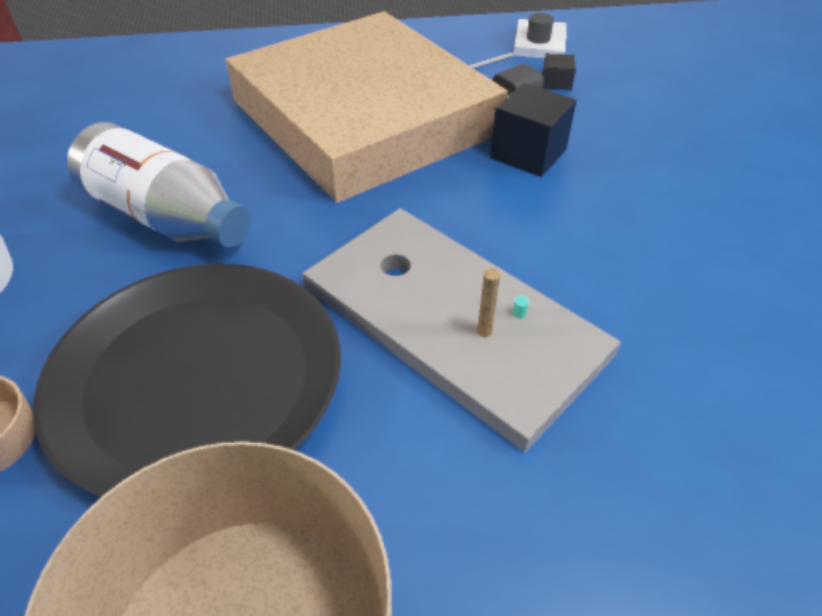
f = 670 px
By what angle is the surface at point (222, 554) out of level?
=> 0°
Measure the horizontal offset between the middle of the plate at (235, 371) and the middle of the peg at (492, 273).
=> 17.5cm
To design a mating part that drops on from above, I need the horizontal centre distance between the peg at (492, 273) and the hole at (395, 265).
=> 8.1cm
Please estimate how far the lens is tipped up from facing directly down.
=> 43°
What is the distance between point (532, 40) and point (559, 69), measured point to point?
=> 7.7cm
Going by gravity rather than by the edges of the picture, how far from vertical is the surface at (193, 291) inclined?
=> 64°
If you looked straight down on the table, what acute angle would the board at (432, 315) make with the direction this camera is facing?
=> 47°
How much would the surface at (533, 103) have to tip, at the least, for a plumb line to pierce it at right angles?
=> 0°
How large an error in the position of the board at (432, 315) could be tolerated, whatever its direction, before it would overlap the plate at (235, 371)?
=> 0.8cm
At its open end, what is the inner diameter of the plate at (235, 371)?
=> 16.8cm
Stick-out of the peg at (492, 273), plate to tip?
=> 5.0cm
